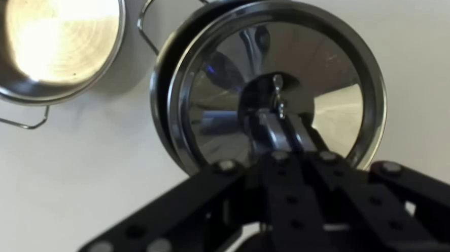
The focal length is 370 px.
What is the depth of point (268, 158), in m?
0.129
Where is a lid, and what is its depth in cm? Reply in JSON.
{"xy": [273, 39], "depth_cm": 17.3}
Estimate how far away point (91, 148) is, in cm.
24.8
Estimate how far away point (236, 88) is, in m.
0.177
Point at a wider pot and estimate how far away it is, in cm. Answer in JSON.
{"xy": [34, 3], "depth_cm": 23.3}
